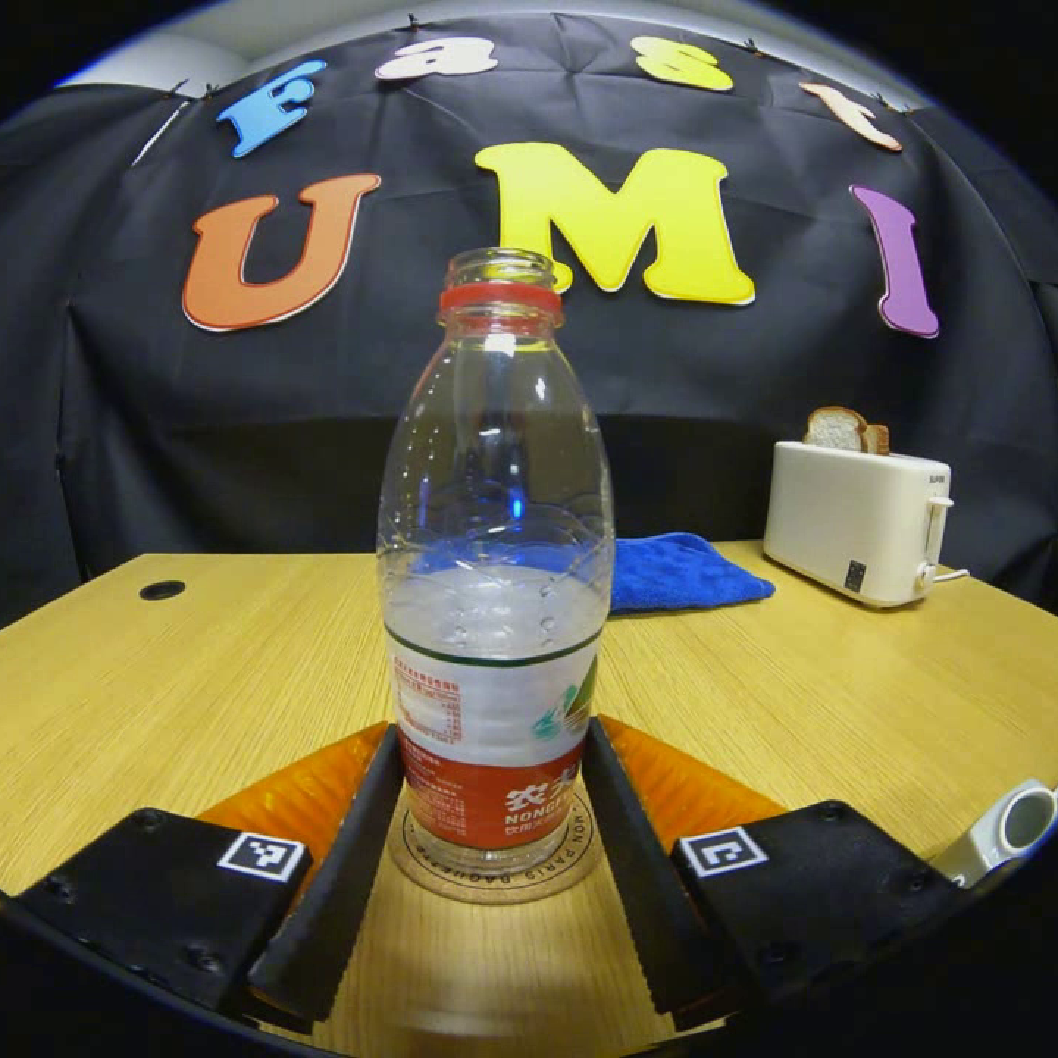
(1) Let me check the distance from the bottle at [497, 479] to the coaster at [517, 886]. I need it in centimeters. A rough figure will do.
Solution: about 15 centimetres
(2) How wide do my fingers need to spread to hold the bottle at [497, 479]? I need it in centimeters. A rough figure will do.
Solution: about 5 centimetres
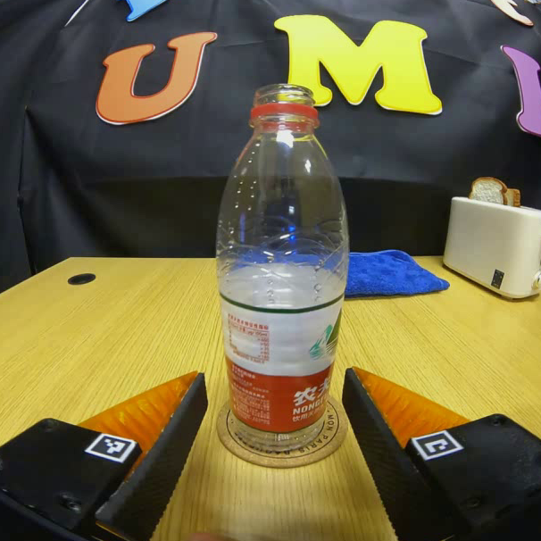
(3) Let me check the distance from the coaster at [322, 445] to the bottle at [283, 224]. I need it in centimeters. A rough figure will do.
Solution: about 14 centimetres
